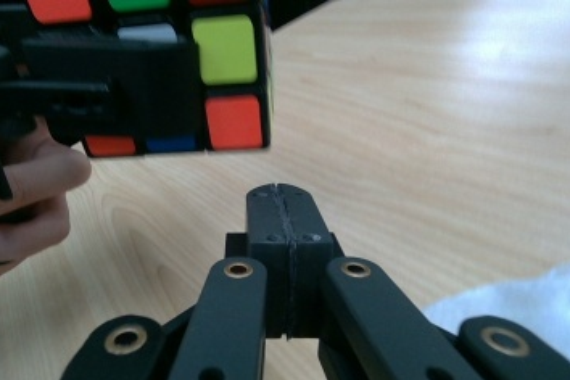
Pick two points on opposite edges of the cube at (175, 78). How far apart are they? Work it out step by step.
Physical span ~ 4.5 cm
Edge pixels: (47, 78), (269, 78)
Span in pixels = 269 - 47 = 222 px
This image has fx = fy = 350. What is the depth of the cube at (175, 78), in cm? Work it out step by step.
Distance = focal length * physical span / span in pixels = 350 * 4.5 / 222 = 7.1 cm
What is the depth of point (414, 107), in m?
0.268
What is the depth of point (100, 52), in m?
0.064
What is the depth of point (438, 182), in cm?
20.4
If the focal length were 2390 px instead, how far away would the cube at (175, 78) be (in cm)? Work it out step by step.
Distance = focal length * physical span / span in pixels = 2390 * 4.5 / 222 = 48.4 cm
